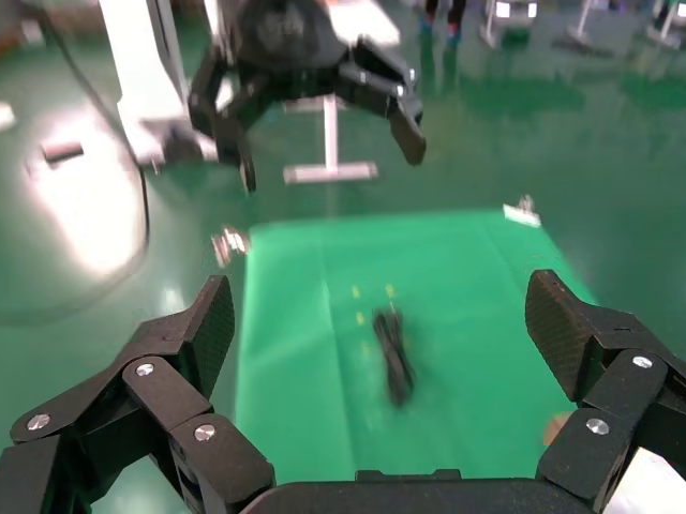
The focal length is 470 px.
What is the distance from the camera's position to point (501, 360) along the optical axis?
0.632 meters

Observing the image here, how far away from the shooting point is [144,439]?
100 millimetres

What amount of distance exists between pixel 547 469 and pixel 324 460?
1.605 ft

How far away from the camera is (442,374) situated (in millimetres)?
609

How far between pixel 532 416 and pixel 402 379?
0.168m

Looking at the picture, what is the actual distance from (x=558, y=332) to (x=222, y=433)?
93 mm

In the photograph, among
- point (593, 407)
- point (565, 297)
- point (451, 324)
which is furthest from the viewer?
point (451, 324)

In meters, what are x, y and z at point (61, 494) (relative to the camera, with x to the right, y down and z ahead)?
(-0.048, 0.040, 0.078)

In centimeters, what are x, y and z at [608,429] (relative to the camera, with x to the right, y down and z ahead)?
(4.6, 3.0, 7.9)

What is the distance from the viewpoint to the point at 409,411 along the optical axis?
1.877 ft

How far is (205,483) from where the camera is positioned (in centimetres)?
7.4

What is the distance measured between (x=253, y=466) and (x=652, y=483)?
60.4cm

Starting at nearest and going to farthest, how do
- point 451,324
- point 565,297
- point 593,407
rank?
point 593,407
point 565,297
point 451,324

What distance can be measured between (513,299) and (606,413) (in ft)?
2.170

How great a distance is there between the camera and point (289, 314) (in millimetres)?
656

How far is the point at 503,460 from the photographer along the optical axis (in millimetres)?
537

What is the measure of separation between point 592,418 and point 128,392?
0.305 feet

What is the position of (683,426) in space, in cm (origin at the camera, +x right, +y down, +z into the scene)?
(6.8, 3.4, 9.1)

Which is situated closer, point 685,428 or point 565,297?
point 685,428

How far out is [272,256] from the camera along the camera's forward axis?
0.726 meters

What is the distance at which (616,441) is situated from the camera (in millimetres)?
76
